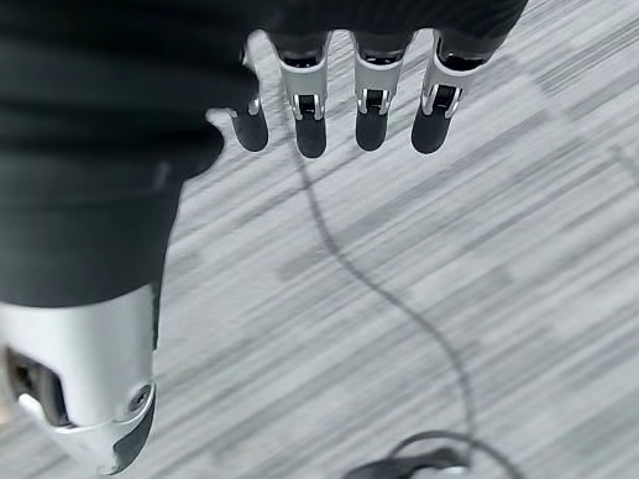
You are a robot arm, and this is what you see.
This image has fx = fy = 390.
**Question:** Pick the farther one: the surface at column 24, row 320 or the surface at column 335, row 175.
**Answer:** The surface at column 335, row 175

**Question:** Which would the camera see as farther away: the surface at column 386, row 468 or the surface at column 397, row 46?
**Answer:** The surface at column 386, row 468

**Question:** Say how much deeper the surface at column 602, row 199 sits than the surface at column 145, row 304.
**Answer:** Approx. 51 cm

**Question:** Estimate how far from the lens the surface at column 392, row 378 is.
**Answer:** Approx. 56 cm

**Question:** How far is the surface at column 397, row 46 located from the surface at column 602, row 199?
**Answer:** Approx. 59 cm

